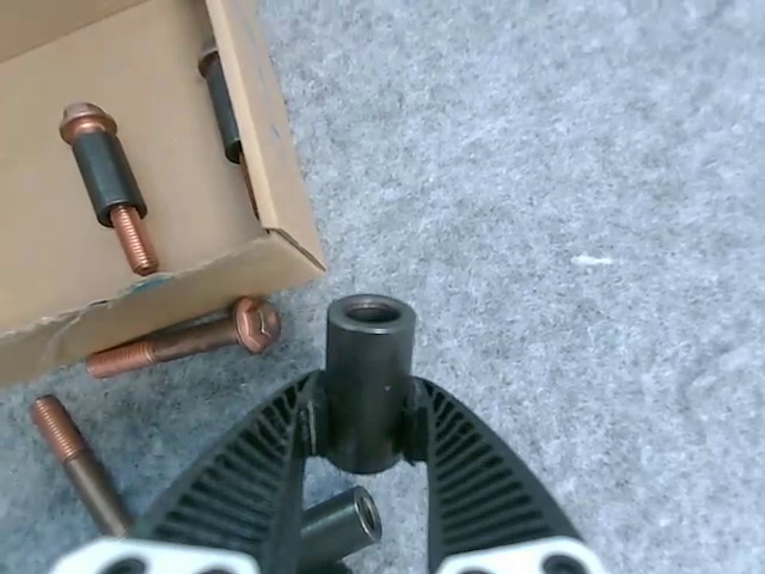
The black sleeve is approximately 0.02 m in width.
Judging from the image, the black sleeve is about 0.04 m long.
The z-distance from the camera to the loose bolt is 0.20 m.
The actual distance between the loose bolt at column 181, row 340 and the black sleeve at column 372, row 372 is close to 0.11 m.
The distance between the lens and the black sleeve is 0.11 m.
